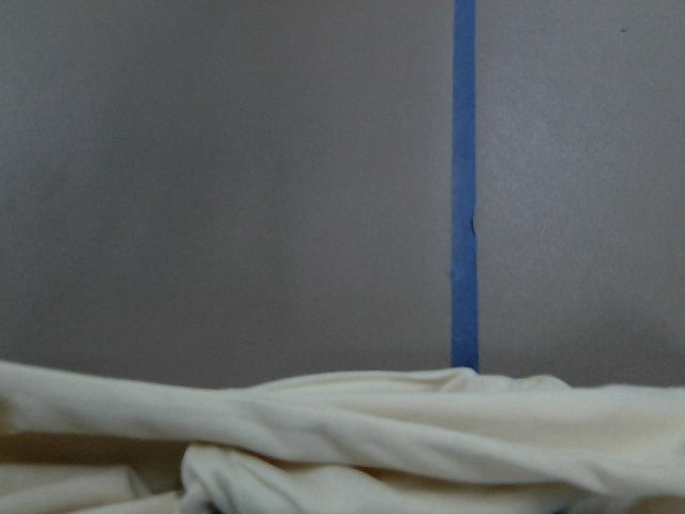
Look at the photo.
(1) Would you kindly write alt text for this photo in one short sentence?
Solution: Rumpled cream cloth lies on a grey surface marked with a strip of blue tape.
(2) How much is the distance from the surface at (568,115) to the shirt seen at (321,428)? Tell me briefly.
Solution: Just about 16.9 cm.
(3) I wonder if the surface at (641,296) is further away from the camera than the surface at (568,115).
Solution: No.
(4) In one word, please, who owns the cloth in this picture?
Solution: Unknown
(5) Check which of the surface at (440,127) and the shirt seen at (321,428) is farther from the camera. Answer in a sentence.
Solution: The surface at (440,127) is further.
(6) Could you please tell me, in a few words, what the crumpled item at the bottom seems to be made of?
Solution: Soft fabric, possibly cotton.
